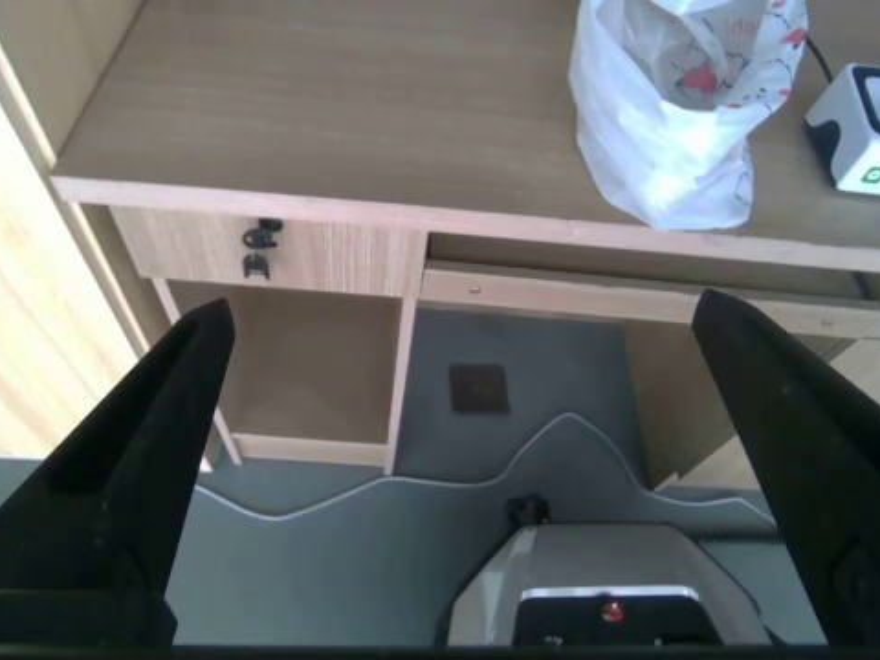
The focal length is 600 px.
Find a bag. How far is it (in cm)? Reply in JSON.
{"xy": [684, 63], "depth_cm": 65.4}
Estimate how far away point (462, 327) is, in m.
1.32
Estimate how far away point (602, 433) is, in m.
1.20
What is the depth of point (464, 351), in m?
1.28
